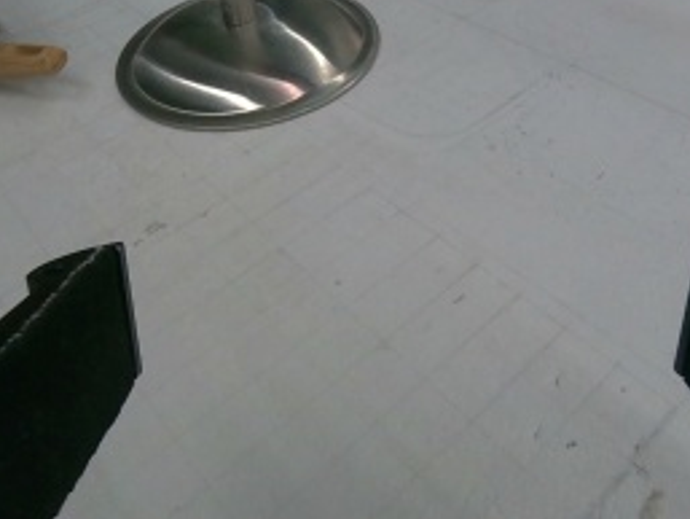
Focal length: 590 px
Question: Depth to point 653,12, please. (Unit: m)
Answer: Depth: 0.318 m.

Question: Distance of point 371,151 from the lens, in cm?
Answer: Approximately 26.2 cm.

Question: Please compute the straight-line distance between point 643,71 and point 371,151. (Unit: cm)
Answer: approx 14.4 cm

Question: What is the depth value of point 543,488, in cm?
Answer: It's about 16.6 cm away.

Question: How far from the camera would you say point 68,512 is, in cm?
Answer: It's 17.1 cm away.

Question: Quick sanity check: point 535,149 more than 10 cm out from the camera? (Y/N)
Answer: Y.

